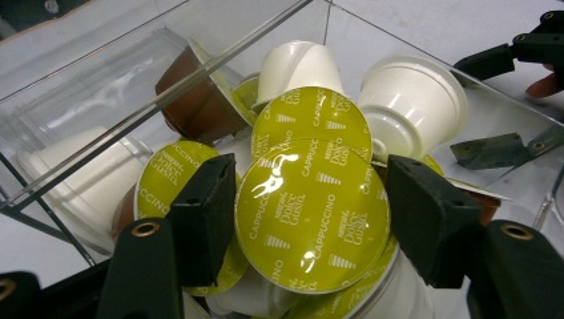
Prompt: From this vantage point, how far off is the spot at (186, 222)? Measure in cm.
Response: 6.9 cm

